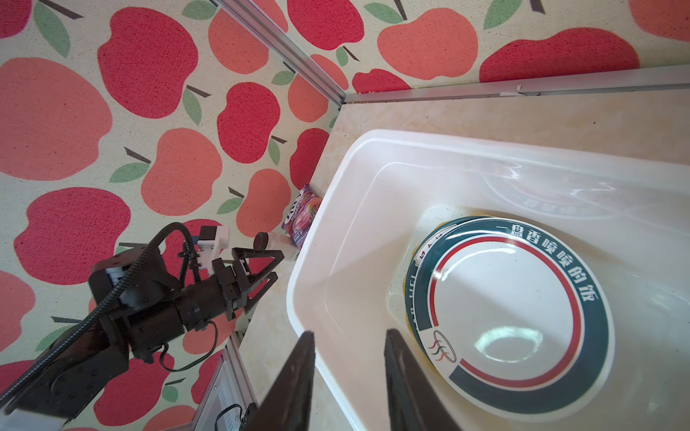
> Could you tell me how far to the left or right the plastic bin at (354,243) is from the fingers? Round it.
Right 1cm
> Along the tool's pointing axis, how far past the tip is the plastic bin at (354,243)? Round it.
22cm
